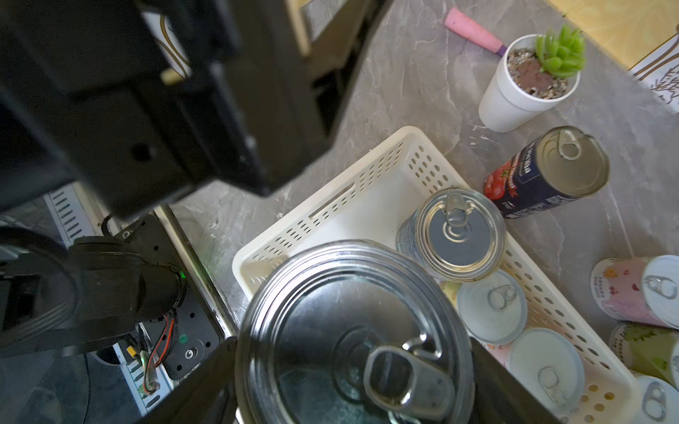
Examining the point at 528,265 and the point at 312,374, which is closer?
the point at 312,374

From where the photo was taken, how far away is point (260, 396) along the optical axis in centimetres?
7.4

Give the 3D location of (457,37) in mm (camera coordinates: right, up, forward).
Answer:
(191, 282, 409)

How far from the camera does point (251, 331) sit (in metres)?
0.079

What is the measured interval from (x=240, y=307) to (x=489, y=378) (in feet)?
1.025

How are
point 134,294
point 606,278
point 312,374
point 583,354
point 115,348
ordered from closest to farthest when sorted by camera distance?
1. point 312,374
2. point 134,294
3. point 583,354
4. point 115,348
5. point 606,278

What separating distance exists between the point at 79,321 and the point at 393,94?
431 millimetres

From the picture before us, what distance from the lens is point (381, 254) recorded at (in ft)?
0.273

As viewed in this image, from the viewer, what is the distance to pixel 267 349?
3.08 inches

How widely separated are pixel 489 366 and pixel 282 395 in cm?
6.6

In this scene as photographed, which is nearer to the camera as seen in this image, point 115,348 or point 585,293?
point 115,348

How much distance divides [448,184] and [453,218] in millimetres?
62

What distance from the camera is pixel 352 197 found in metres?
0.323

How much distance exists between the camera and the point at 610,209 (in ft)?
1.135

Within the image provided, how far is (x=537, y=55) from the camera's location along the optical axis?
0.300 m

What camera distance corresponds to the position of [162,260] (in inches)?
12.46

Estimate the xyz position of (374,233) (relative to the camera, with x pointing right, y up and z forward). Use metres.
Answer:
(0.040, -0.025, 0.334)

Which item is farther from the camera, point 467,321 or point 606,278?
point 606,278

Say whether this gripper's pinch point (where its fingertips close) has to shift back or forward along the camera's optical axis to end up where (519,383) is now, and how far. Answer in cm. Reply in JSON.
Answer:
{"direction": "back", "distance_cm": 2.6}

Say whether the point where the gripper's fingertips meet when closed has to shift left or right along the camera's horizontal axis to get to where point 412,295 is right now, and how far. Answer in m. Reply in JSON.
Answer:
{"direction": "right", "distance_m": 0.022}

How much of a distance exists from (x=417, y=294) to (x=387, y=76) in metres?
0.394

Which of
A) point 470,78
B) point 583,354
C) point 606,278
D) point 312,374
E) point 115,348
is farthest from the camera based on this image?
point 470,78

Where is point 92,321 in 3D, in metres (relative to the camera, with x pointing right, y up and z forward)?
(-0.203, -0.080, 0.191)

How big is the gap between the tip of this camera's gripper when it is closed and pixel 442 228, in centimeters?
16.7

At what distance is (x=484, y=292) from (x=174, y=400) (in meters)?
0.280

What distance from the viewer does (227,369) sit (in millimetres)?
84

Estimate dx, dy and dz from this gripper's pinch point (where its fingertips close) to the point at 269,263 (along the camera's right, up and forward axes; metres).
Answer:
(-0.099, -0.010, 0.212)
